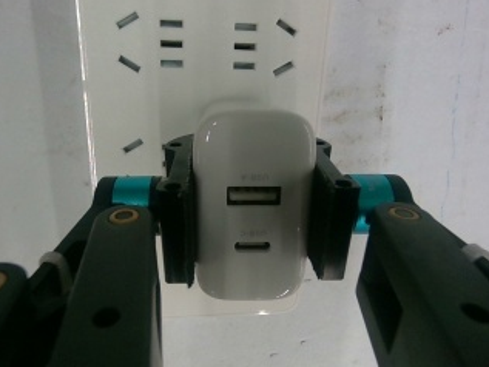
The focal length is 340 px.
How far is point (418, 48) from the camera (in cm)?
15.2
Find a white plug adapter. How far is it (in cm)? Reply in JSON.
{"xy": [255, 141], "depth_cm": 8.7}
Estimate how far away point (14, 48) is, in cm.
13.4
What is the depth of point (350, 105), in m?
0.156
